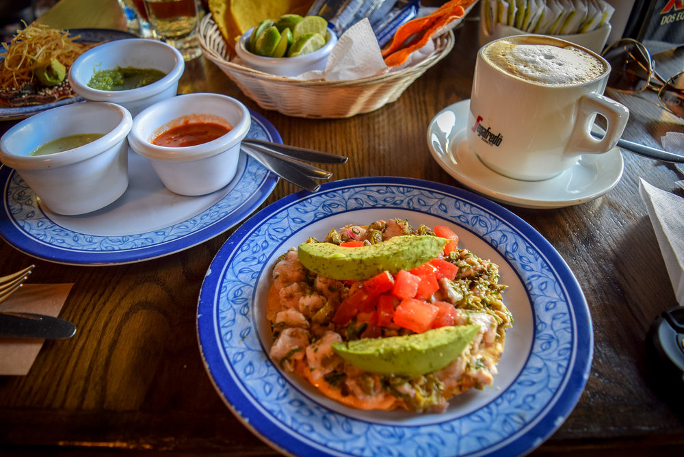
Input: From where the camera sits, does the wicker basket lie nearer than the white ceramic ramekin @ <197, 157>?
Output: Nope.
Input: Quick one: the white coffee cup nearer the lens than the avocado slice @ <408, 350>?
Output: Nope.
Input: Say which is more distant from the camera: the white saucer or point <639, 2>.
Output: Point <639, 2>.
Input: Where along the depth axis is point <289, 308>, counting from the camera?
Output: About 32.8 centimeters.
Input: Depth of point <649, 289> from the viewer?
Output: About 35.8 centimeters.
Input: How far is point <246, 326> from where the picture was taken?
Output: About 31.8 centimeters.
